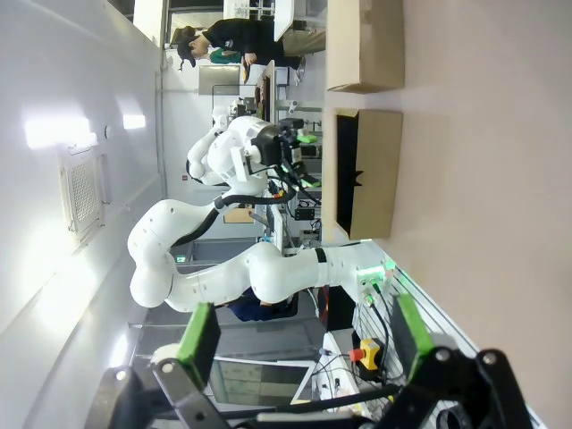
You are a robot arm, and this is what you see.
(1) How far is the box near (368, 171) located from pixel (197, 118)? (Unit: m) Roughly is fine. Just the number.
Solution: 4.93
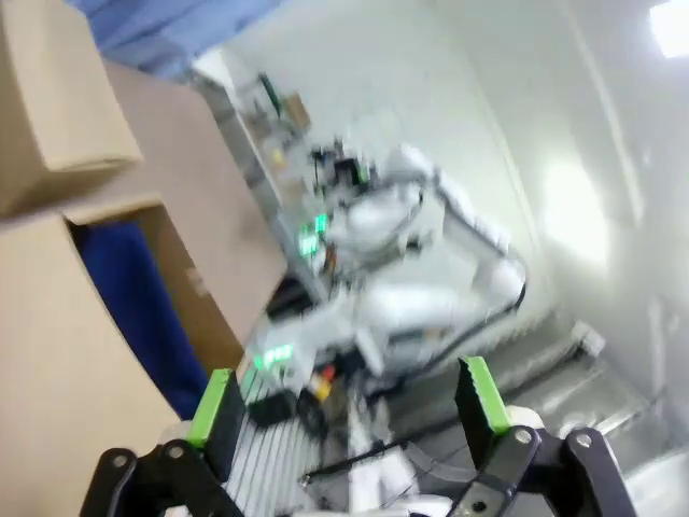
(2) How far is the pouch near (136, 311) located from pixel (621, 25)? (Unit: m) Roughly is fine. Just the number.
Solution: 2.05
